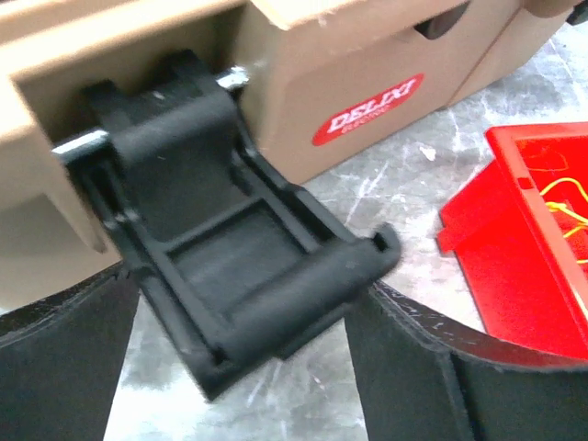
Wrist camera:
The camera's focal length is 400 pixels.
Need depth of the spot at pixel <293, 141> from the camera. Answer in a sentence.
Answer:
Measured from the camera, the spot at pixel <293, 141> is 19.2 centimetres away.
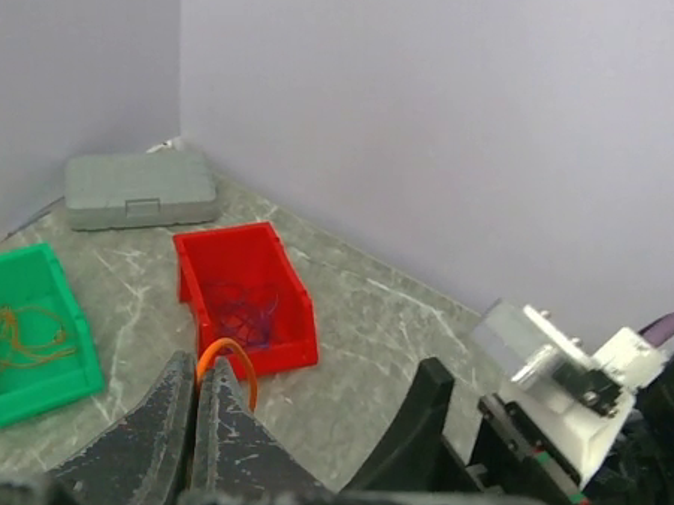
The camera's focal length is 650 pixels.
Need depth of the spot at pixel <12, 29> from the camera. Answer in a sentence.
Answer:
Measured from the camera, the spot at pixel <12, 29> is 67.6 centimetres away.
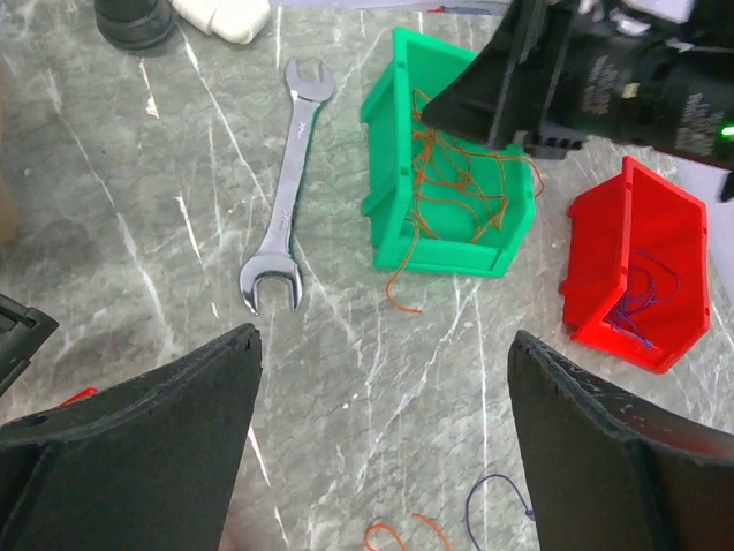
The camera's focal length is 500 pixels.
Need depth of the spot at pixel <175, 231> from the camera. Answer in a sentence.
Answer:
Measured from the camera, the spot at pixel <175, 231> is 35.9 centimetres away.
